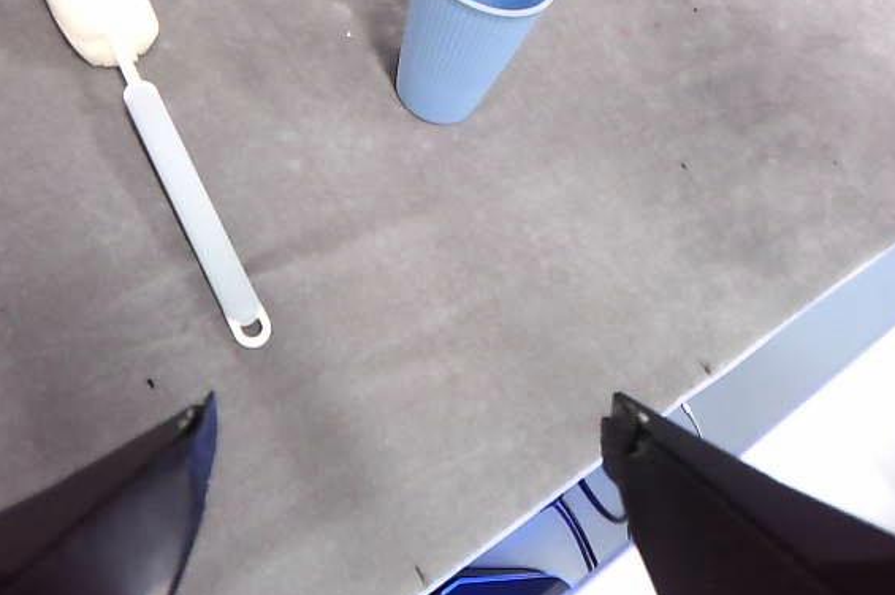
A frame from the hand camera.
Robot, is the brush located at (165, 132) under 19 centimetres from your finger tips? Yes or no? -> No
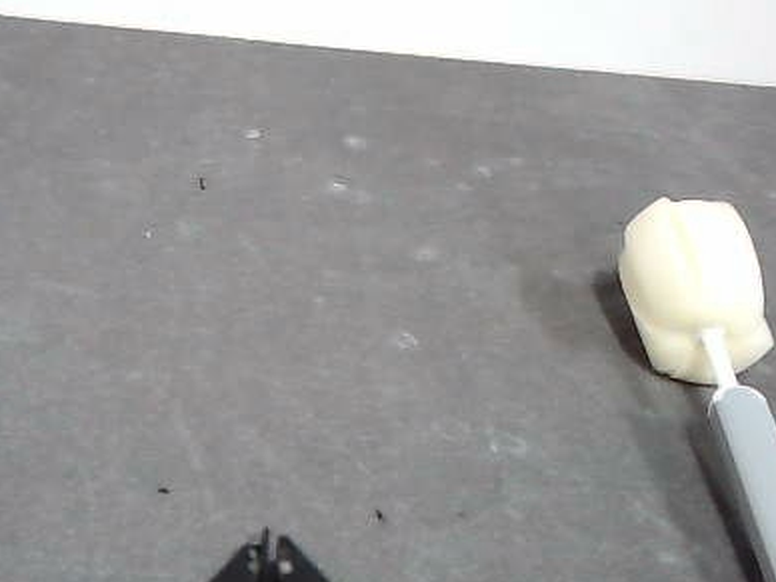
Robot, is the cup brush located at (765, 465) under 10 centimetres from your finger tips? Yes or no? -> No
